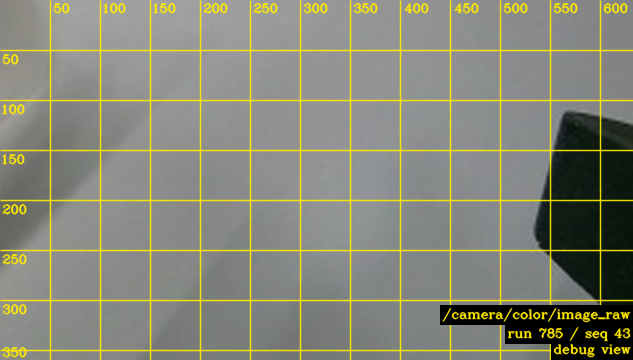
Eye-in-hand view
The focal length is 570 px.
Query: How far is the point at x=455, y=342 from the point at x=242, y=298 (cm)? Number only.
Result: 4.9
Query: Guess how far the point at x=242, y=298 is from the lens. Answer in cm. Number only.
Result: 14.1
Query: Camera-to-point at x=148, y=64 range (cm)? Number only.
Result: 17.8
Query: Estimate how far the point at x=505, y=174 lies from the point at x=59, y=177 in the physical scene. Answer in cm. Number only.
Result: 12.3
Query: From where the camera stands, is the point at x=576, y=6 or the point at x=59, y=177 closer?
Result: point at x=59, y=177
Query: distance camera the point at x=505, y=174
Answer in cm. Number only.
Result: 15.7
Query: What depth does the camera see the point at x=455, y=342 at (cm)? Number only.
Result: 13.6
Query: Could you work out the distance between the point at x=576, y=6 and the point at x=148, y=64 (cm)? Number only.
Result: 13.5
